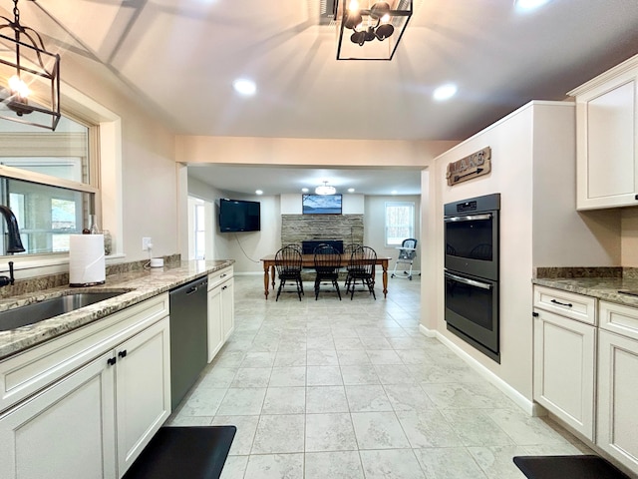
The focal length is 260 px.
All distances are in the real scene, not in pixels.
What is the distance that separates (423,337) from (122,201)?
3.24m

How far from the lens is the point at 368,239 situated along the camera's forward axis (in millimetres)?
7566

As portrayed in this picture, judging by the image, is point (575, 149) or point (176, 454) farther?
point (575, 149)

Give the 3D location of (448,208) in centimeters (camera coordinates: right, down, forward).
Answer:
(131, -32, 266)

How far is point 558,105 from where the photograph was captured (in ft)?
5.61

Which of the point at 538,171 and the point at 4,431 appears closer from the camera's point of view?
the point at 4,431

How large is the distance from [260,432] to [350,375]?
891mm

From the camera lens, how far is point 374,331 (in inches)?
128

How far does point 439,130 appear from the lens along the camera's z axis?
2748 millimetres

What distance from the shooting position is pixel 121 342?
1.18m

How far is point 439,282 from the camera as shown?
116 inches

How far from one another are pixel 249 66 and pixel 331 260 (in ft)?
12.1

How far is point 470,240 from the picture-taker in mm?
2338

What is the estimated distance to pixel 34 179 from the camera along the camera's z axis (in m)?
1.52

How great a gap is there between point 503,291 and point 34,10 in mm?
3222

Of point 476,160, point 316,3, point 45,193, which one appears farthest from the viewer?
point 476,160

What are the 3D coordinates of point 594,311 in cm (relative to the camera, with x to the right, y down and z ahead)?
(143, 38, 137)

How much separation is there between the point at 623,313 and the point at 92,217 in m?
2.95

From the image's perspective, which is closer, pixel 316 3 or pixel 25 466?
pixel 25 466

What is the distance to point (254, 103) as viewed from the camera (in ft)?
7.16

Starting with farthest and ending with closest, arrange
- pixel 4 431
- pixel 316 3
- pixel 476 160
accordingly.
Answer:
pixel 476 160 → pixel 316 3 → pixel 4 431

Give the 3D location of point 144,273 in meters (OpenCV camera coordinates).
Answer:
(-1.37, 0.27, 2.06)

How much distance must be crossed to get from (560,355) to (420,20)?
6.61 feet
